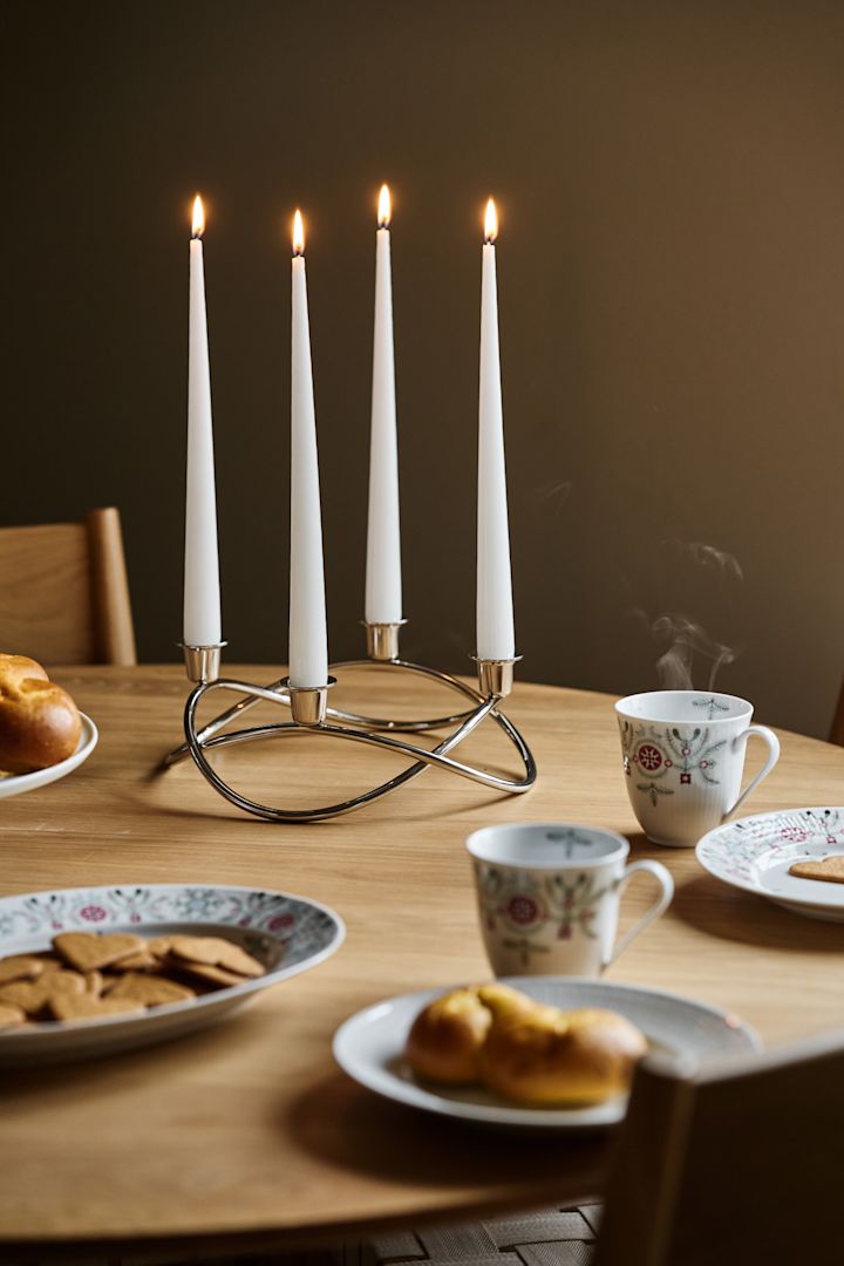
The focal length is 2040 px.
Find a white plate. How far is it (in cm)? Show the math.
Location: (641, 1007)
Opposite edges: (341, 1067), (751, 1029)
Span in the image = √((751 - 341)² + (1067 - 1029)²) = 412 px
True span ≈ 19.1 cm
Distance = focal length · true span / span in the image = 2040 · 19.1 / 412 = 94.6 cm
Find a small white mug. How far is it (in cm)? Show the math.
Location: (555, 898)
Opposite edges: (476, 887), (668, 903)
Span in the image = √((668 - 476)² + (903 - 887)²) = 193 px
True span ≈ 9.7 cm
Distance = focal length · true span / span in the image = 2040 · 9.7 / 193 = 102.5 cm
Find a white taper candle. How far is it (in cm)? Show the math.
Location: (305, 496)
Opposite edges: (298, 211), (308, 682)
Span in the image = √((308 - 298)² + (682 - 211)²) = 471 px
True span ≈ 30.6 cm
Distance = focal length · true span / span in the image = 2040 · 30.6 / 471 = 132.5 cm
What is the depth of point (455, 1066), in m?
0.920
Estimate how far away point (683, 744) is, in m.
1.296
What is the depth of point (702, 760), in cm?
129.8
